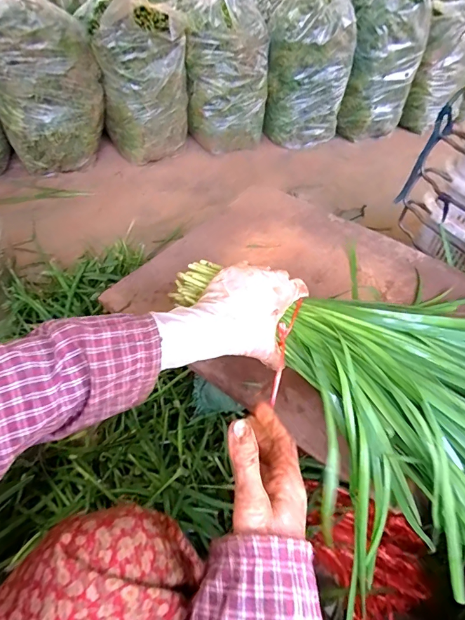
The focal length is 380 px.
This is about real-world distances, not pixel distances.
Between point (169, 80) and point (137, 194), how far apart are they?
394 mm

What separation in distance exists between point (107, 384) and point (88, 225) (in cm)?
113.5

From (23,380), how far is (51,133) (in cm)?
122.6

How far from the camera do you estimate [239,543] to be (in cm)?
25.5

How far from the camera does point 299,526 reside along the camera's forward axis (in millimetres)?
268

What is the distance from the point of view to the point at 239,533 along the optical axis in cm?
25.8

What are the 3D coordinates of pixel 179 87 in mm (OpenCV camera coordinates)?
(-184, -774, 1285)

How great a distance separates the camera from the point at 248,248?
629 millimetres

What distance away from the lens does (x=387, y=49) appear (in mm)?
1434

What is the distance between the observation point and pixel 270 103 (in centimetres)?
149.9

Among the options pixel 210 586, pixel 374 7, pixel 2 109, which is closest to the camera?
pixel 210 586

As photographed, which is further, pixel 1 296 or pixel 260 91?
pixel 260 91

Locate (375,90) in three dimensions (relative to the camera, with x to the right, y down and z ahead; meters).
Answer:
(0.585, -0.903, 1.540)

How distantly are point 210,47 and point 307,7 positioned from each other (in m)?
0.361

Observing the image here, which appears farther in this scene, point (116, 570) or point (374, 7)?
point (374, 7)

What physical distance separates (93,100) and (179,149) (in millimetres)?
347

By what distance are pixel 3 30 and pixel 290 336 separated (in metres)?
1.250

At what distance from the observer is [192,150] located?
149.2 centimetres

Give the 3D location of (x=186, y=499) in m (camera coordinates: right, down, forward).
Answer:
(-0.066, 0.269, 0.567)

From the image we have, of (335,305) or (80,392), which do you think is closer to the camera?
(80,392)

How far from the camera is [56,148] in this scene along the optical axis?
1266 millimetres

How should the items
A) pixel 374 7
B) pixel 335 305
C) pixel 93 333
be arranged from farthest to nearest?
1. pixel 374 7
2. pixel 335 305
3. pixel 93 333

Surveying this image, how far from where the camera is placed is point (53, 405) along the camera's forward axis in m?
0.286
